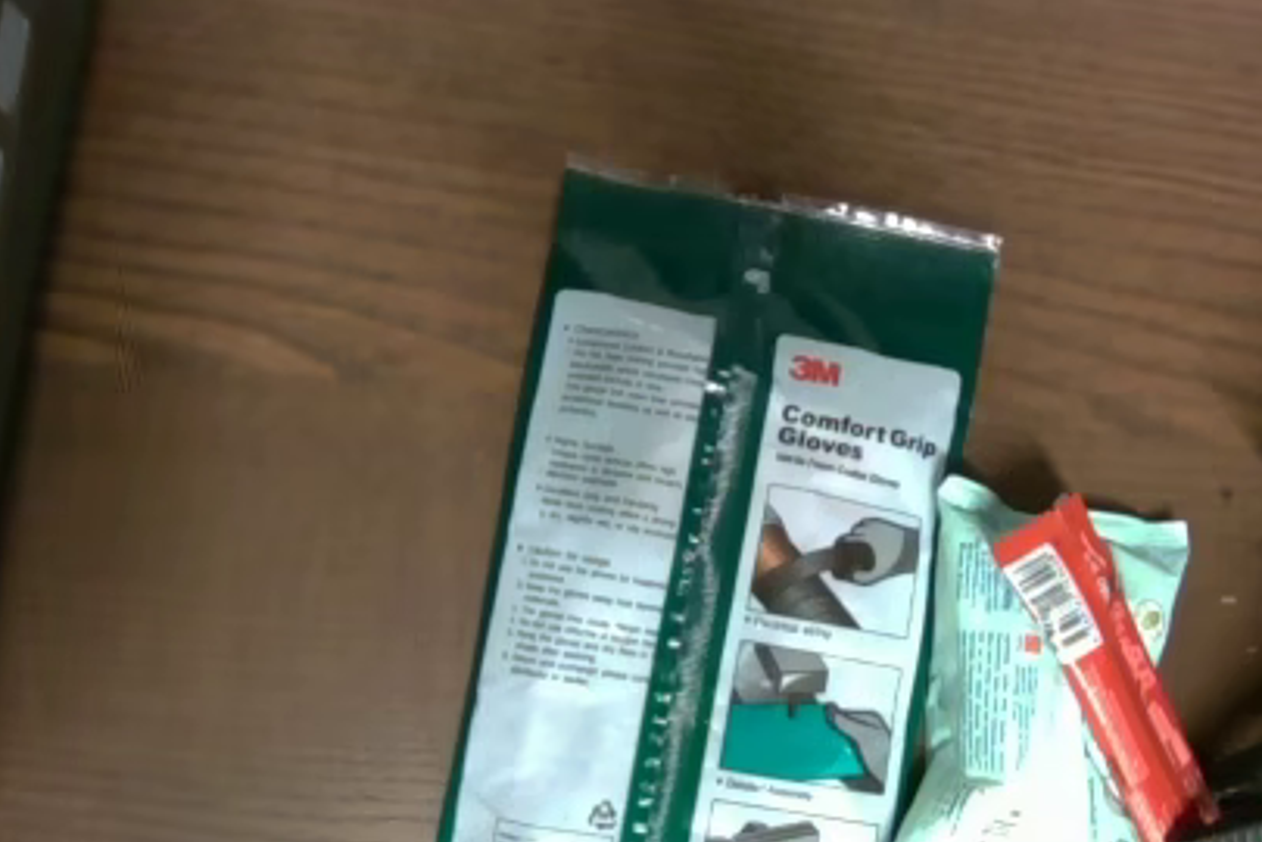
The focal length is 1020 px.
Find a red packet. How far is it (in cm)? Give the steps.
Position in the image: (1057, 559)
Endpoints: (1035, 520), (1183, 812)
Apparent size = √((1183 - 1035)² + (812 - 520)²) = 327 px
Physical size ≈ 9.7 cm
Distance = focal length · physical size / apparent size = 1020 · 9.7 / 327 = 30.3 cm
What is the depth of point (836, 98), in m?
0.325
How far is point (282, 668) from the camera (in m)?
0.295
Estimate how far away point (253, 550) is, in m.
0.296
